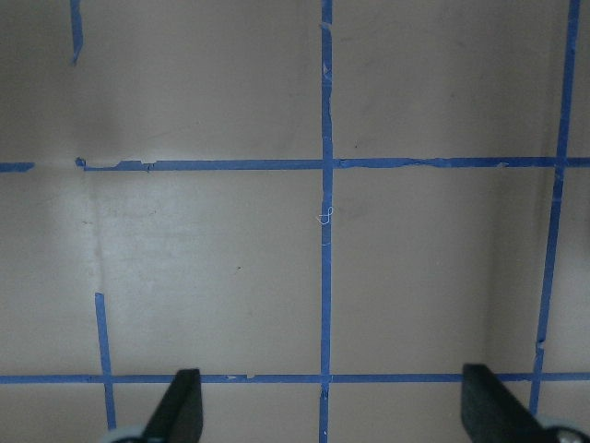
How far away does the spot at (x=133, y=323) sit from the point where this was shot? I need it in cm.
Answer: 48.0
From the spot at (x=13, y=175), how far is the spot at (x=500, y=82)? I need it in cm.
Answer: 50.8
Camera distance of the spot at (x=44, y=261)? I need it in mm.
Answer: 465
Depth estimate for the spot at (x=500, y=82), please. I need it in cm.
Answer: 42.6
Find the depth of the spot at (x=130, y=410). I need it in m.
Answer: 0.502
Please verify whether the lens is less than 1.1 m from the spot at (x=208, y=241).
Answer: Yes.
